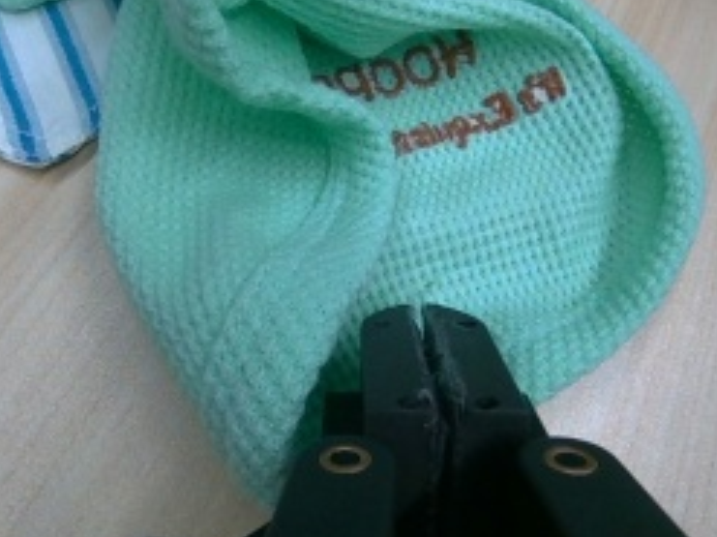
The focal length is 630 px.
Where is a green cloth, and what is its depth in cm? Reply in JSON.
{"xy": [399, 137], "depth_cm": 11.1}
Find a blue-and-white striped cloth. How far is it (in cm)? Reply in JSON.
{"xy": [1, 71], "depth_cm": 12.5}
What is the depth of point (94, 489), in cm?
10.4
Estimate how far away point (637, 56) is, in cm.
11.7
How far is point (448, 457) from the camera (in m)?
0.077
